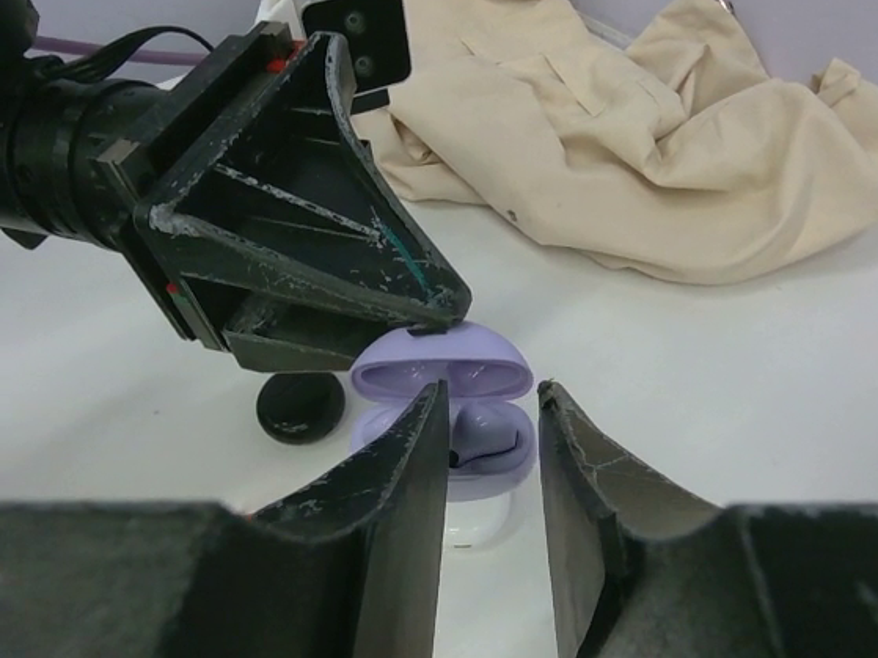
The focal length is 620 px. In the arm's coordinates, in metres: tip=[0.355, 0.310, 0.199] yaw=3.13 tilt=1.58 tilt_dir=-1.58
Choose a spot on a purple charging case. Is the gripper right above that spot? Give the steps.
Purple charging case: at (493, 440)
Spot straight below the gripper: (494, 410)
Gap right in the image ≈ 0.000 m
Gap up in the image ≈ -0.008 m
Image right, in the arm's axes = (cos(yaw), sin(yaw)) = (cos(3.13), sin(3.13)) = (-1.000, 0.012)
Image up, in the arm's axes = (-sin(yaw), cos(yaw)) = (-0.012, -1.000)
Move = gap right × image right + gap up × image up = 0.000 × (-1.000, 0.012) + (-0.008) × (-0.012, -1.000) = (0.000, 0.008) m
Target = tip + move = (0.355, 0.310) + (0.000, 0.008) = (0.355, 0.318) m
Length of the move = √(0.000² + 0.008²) = 0.008 m
Lined up (within 0.02 m)? 0.008 < 0.02, so yes
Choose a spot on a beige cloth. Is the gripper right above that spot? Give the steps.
Beige cloth: at (662, 157)
Spot straight below the gripper: (494, 410)
Gap right in the image ≈ 0.120 m
Gap up in the image ≈ 0.283 m
Image right, in the arm's axes = (cos(yaw), sin(yaw)) = (cos(3.13), sin(3.13)) = (-1.000, 0.012)
Image up, in the arm's axes = (-sin(yaw), cos(yaw)) = (-0.012, -1.000)
Move = gap right × image right + gap up × image up = 0.120 × (-1.000, 0.012) + 0.283 × (-0.012, -1.000) = (-0.123, -0.282) m
Target = tip + move = (0.355, 0.310) + (-0.123, -0.282) = (0.232, 0.028) m
Length of the move = √((-0.123)² + (-0.282)²) = 0.308 m
Lined up (within 0.02 m)? 0.308 ≥ 0.02, so no
